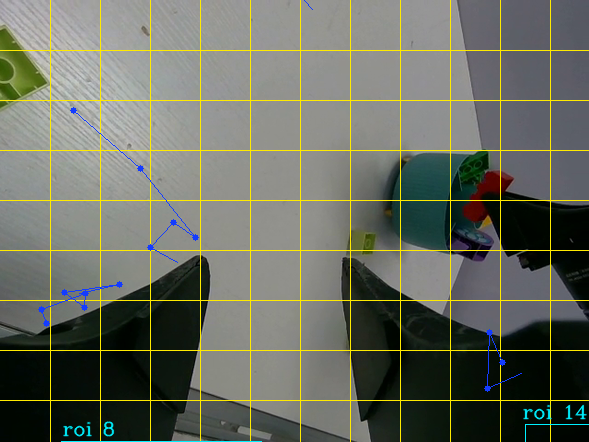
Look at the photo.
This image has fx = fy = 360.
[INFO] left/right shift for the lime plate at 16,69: 5.4 inches to the left
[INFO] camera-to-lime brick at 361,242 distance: 18.9 inches
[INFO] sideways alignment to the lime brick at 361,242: 4.0 inches to the right
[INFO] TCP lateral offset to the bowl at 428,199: 7.7 inches to the right
